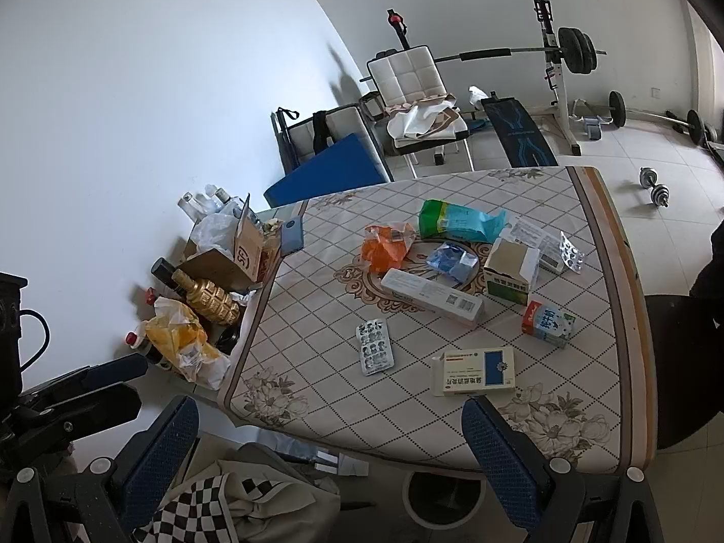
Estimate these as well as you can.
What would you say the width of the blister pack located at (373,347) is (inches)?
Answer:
Around 1.2 inches, I'd say.
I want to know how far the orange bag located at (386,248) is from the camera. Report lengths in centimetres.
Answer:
The orange bag located at (386,248) sits about 32.5 centimetres away.
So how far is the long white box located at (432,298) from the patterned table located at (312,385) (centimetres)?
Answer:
14.1 centimetres
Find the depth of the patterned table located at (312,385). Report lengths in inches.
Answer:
I'd estimate 11.8 inches.
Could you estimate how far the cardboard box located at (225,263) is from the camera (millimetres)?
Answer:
Somewhere near 361 millimetres.
